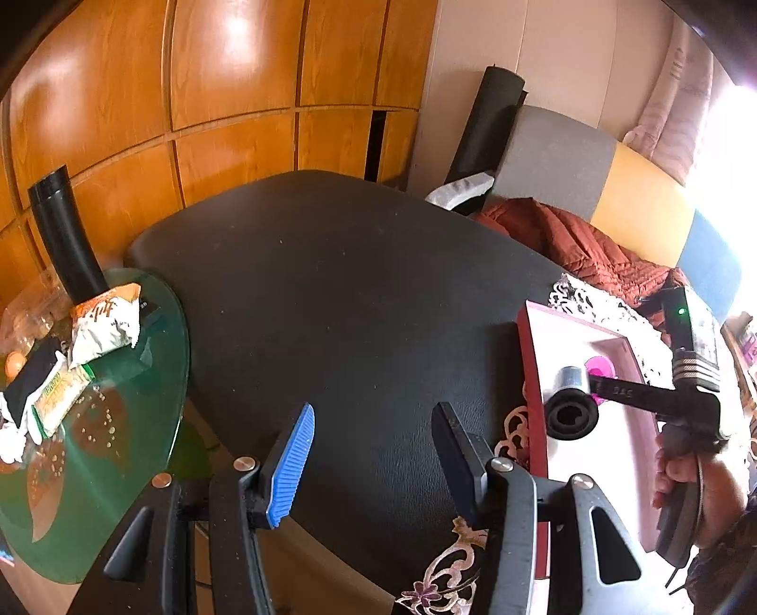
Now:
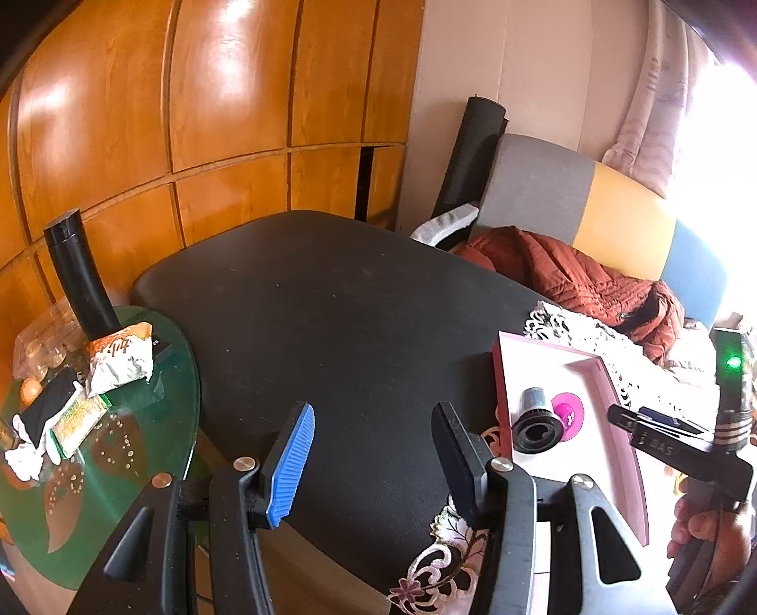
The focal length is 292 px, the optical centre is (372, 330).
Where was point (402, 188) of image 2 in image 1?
[414, 154]
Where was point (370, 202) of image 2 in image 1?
[381, 166]
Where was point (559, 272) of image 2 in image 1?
[578, 248]
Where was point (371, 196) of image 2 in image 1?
[382, 160]
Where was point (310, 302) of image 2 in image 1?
[317, 260]
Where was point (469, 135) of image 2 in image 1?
[486, 104]
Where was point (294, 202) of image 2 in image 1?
[302, 162]
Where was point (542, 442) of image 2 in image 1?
[576, 427]
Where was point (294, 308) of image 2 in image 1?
[299, 266]
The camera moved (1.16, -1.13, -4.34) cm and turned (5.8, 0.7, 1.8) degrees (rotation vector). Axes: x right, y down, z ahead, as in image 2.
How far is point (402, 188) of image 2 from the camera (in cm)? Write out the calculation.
Match in image 1: (414, 154)
Lens distortion: too large to triangulate
Depth by eye ≈ 140.6 cm
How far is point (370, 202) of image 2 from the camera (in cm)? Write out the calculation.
Match in image 1: (381, 166)
Lens distortion: too large to triangulate
Depth by eye ≈ 119.2 cm
